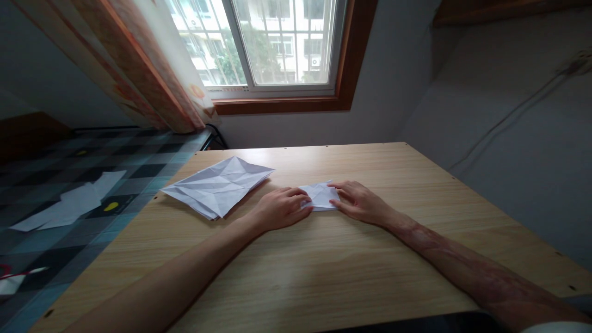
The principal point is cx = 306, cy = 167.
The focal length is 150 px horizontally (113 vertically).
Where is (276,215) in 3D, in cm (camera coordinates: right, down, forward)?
(-6.2, 13.4, 30.9)

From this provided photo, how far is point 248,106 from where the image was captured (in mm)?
1015

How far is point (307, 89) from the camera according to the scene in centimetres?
105.5

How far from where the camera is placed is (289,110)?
3.566 ft

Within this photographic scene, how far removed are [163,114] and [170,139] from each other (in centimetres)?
18.6

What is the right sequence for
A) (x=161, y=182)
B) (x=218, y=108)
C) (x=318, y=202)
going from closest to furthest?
(x=318, y=202)
(x=161, y=182)
(x=218, y=108)

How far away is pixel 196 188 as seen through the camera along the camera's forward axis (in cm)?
41.5

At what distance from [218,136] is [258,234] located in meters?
1.09

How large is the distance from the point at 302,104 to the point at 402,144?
2.541 ft

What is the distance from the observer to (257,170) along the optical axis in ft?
1.55

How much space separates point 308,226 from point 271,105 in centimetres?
106.1

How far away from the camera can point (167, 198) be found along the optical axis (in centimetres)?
40.2

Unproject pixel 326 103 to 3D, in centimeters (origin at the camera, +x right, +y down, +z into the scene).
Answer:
(14.7, -61.8, 107.6)

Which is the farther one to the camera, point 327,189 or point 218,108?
point 218,108

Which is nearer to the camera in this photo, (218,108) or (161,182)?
(161,182)

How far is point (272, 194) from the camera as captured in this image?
0.35 meters

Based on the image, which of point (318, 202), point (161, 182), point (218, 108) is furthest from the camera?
point (218, 108)

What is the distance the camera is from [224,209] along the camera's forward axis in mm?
355

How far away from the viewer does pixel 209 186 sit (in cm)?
42.8

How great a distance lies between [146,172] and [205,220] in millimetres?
590

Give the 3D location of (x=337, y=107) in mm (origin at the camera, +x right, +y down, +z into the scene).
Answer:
(230, -584, 1095)

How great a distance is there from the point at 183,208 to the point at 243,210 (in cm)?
15.7
